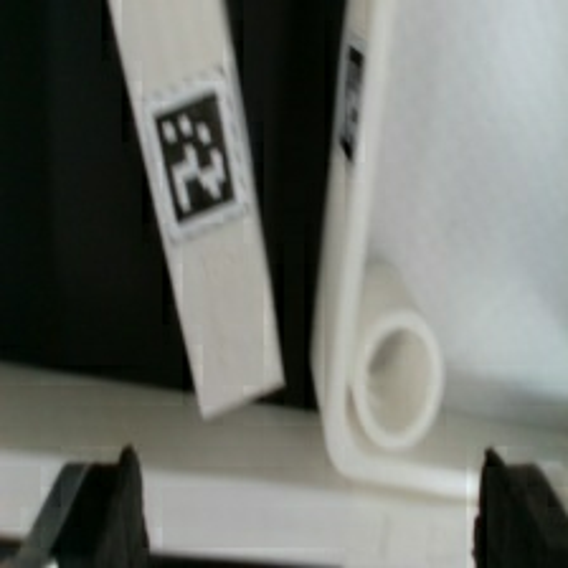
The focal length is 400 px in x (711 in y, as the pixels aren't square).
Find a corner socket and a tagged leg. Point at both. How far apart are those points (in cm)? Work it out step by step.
Corner socket: at (394, 381), depth: about 16.7 cm
Tagged leg: at (204, 216), depth: about 13.0 cm
Difference across the image: about 8.0 cm
Depth difference = 16.7 - 13.0 = 3.7 cm
Straight-line distance = sqrt(difference across the image^2 + depth difference^2) = sqrt(8.0^2 + 3.7^2) = 8.8 cm
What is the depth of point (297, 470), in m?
0.159
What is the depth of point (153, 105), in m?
0.121
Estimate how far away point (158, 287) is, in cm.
16.3
